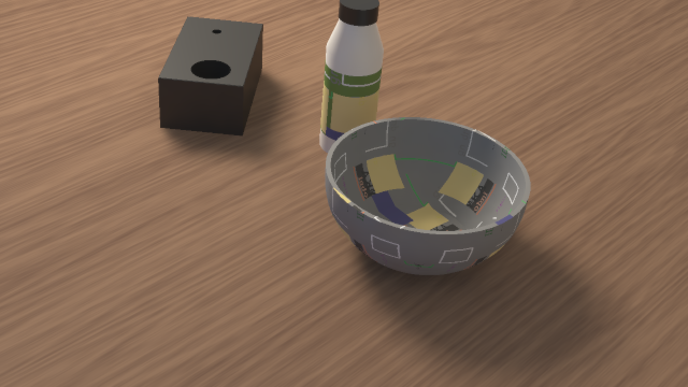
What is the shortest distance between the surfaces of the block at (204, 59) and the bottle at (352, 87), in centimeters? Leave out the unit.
6.3
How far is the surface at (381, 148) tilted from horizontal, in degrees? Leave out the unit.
76
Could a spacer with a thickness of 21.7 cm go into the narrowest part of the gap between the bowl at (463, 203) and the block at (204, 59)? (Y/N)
N.
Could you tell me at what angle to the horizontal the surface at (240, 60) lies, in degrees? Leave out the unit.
0
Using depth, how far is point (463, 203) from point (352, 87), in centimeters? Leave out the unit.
12.3
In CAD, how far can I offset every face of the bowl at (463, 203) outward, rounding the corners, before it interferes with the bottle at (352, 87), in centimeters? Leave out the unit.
4.0
